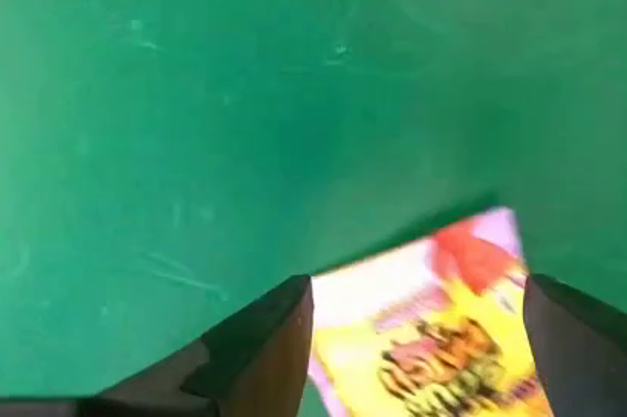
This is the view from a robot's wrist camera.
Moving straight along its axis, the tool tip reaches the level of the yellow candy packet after 4 cm.
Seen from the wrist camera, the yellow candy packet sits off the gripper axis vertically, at 5 cm down.
